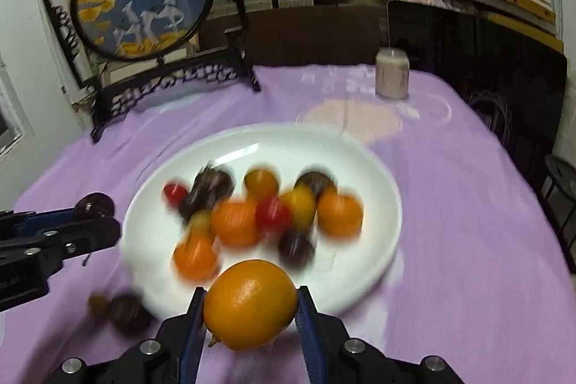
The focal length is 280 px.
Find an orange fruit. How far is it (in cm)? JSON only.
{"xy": [251, 304], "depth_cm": 10.0}
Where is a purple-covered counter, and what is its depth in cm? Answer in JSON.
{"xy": [458, 223], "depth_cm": 21.3}
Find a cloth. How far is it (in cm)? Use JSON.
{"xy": [67, 339], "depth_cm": 19.9}
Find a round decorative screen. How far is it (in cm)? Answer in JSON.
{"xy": [143, 0], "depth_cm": 38.5}
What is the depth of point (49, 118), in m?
1.075
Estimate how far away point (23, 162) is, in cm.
99.2
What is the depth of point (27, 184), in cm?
103.0
